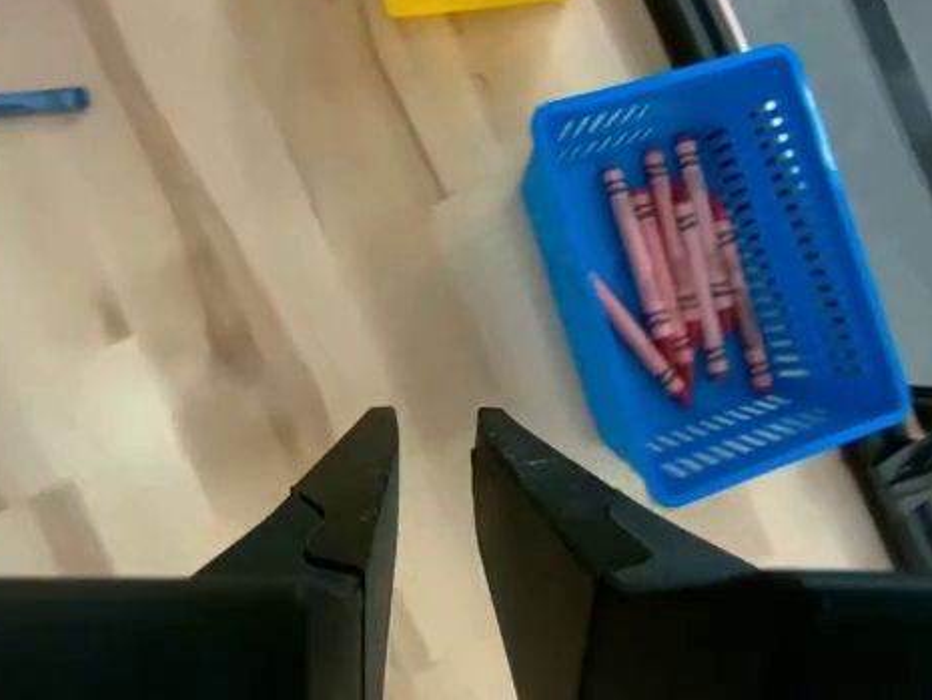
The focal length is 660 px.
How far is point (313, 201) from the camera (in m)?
0.278
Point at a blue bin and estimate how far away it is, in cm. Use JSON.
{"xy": [734, 101], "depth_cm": 27.2}
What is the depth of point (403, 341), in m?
0.280
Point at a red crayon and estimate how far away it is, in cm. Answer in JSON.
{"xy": [666, 376], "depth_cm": 28.5}
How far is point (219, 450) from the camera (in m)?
0.267
